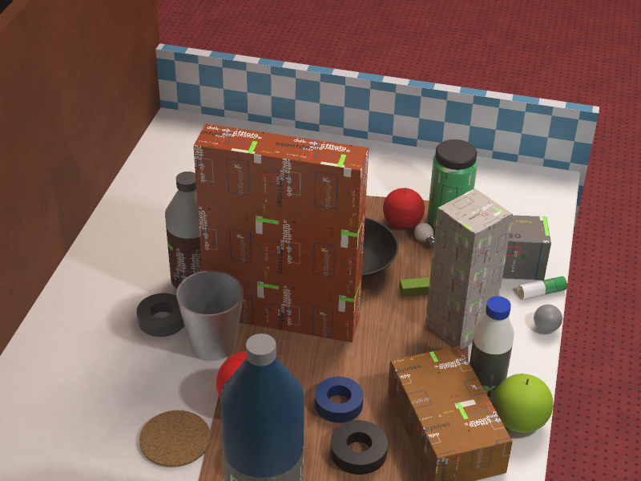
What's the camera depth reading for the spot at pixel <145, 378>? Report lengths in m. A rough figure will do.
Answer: 1.5 m
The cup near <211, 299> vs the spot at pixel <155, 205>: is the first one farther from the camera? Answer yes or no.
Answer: no
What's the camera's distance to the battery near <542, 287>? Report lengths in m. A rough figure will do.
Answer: 1.6 m
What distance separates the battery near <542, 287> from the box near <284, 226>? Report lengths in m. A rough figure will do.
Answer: 0.4 m
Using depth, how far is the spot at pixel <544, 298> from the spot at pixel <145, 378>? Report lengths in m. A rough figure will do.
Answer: 0.6 m
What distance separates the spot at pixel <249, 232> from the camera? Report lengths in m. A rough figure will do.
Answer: 1.5 m
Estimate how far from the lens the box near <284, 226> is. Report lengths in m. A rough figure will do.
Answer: 1.5 m
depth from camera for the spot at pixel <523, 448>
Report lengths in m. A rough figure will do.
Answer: 1.4 m
